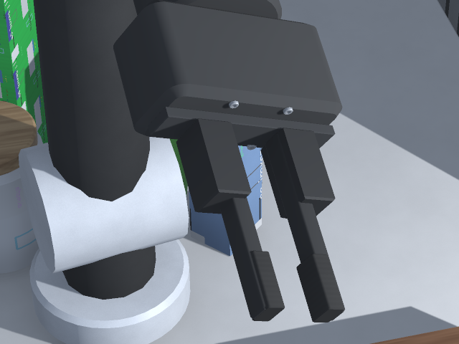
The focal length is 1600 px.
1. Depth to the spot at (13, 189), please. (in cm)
About 122 cm
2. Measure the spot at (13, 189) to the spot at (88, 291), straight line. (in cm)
About 10 cm
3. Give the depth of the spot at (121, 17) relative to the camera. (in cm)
About 103 cm
